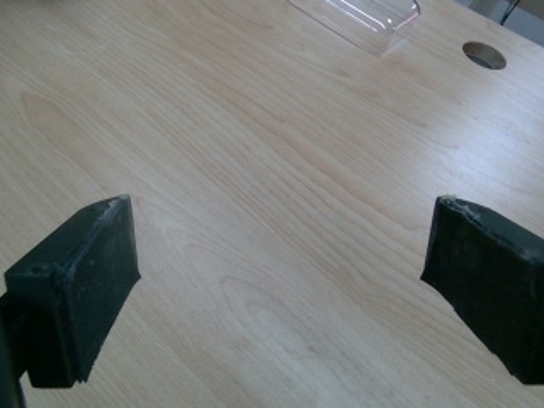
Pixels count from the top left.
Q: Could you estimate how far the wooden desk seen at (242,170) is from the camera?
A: 26.1 centimeters
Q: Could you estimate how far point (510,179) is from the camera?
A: 30.6 centimeters
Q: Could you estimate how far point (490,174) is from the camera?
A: 30.5 centimeters
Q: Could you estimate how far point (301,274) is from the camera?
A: 22.5 centimeters
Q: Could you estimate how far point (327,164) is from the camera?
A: 27.8 centimeters
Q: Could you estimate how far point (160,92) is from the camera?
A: 29.1 centimeters
